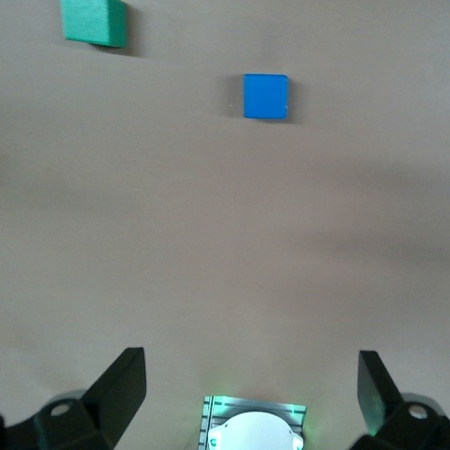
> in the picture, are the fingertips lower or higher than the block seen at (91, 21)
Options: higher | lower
lower
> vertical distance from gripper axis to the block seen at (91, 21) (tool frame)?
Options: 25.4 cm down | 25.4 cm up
25.4 cm up
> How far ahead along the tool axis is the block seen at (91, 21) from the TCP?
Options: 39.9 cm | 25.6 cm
25.6 cm
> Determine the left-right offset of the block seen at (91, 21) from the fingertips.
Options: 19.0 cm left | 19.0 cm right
19.0 cm left
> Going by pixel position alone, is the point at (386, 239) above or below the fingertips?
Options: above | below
above
